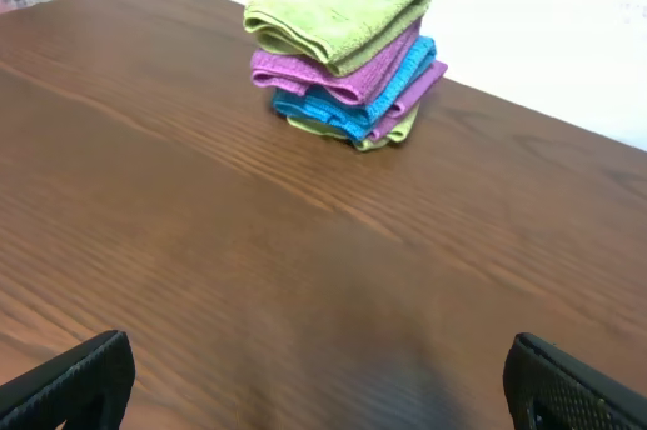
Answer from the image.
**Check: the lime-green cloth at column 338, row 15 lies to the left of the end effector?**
No.

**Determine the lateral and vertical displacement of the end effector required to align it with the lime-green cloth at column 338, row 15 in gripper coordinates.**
Right 1.9 cm; up 7.0 cm.

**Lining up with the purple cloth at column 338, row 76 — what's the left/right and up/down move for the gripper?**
Right 1.9 cm; up 2.5 cm.

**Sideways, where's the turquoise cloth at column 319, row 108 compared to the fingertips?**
Right 0.4 cm.

